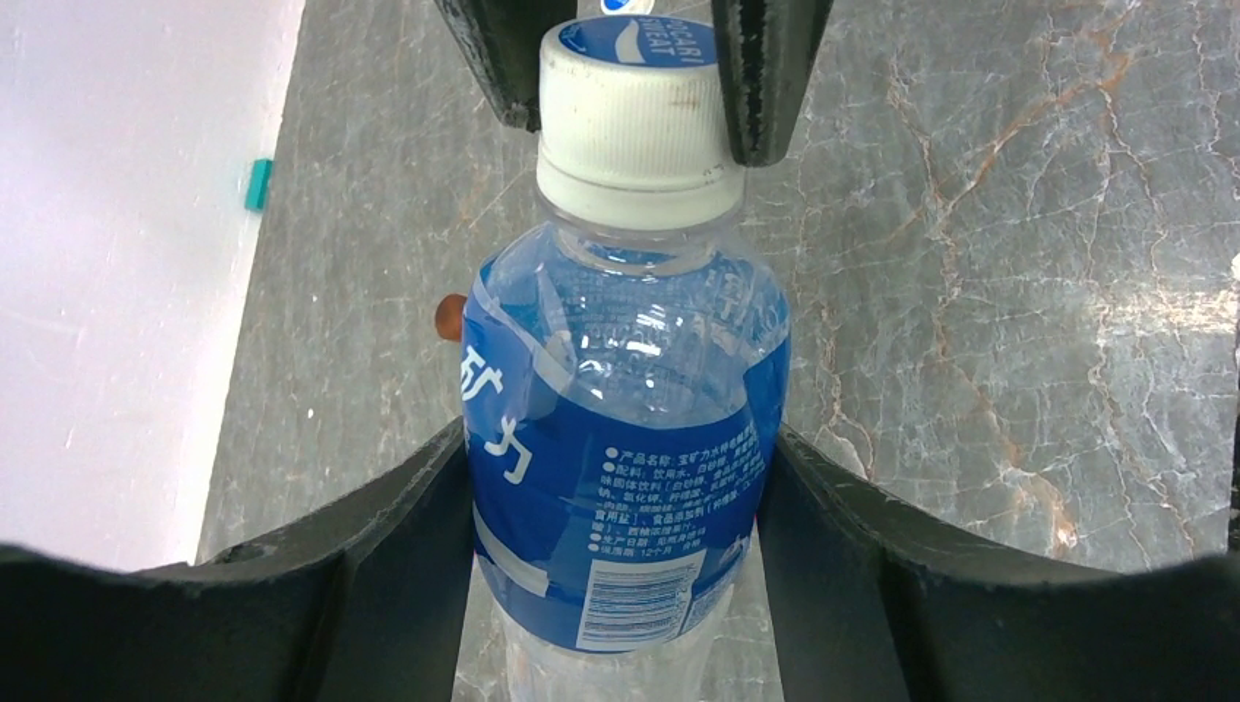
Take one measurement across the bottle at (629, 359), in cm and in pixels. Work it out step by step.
Actual size ≈ 5.9 cm
Endpoints: (462, 359), (787, 359)
Size in pixels = 787 − 462 = 325 px
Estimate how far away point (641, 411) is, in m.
0.094
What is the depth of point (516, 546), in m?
0.115
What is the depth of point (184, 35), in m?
0.573
